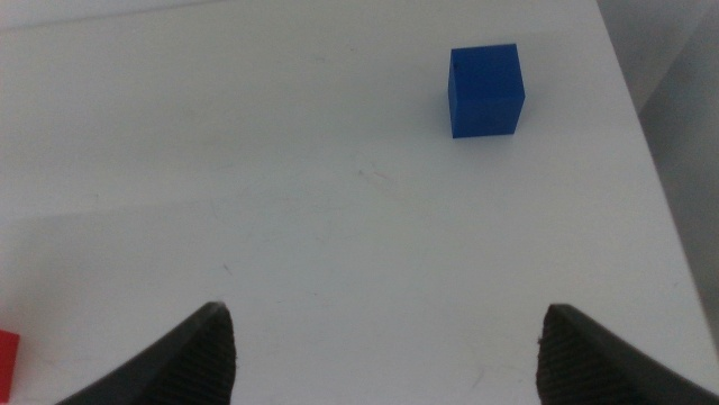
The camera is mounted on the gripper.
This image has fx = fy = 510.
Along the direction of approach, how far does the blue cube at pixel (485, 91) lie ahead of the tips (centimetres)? Close to 29.1 cm.
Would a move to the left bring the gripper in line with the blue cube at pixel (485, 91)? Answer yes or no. No.
